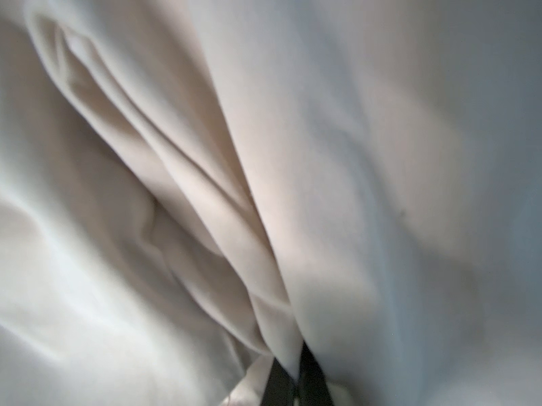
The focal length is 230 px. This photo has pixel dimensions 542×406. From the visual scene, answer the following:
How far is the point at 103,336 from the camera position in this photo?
0.257 ft

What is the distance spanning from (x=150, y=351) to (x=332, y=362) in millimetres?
59

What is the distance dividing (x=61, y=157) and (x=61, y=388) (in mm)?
75

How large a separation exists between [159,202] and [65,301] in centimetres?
4.1

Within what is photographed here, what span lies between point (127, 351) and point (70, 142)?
62mm

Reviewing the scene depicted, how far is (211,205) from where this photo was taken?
0.229ft

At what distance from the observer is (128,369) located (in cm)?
7.9

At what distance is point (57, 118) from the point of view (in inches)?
2.72

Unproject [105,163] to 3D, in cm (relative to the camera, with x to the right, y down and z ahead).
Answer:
(-4.8, -1.1, 7.2)

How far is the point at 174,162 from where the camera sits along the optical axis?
0.221 ft

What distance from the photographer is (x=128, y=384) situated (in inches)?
3.13

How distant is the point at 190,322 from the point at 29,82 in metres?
0.076

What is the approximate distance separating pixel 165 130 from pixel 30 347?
3.32 inches

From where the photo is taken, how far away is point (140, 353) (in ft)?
0.253

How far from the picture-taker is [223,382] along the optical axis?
0.077 m

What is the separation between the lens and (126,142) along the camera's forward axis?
68 millimetres

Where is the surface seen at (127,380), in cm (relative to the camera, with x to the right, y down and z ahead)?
(-4.8, 5.6, 8.0)

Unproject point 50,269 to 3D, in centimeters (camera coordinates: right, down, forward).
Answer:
(-6.7, 1.9, 7.7)
